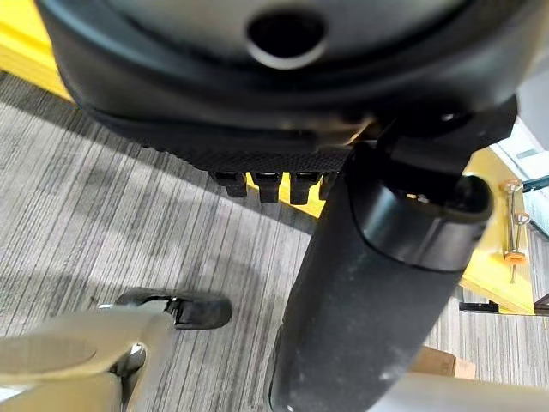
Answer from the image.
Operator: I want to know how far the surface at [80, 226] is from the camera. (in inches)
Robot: Close to 18.2 inches.
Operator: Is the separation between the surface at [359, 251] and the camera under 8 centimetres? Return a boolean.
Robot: True
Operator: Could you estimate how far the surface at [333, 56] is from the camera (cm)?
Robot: The surface at [333, 56] sits about 4.4 centimetres away.
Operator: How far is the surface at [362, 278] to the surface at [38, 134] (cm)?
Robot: 63.5 centimetres or so.
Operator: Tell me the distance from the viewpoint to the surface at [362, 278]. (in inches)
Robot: Close to 2.5 inches.
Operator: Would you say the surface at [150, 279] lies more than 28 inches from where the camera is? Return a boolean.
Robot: False
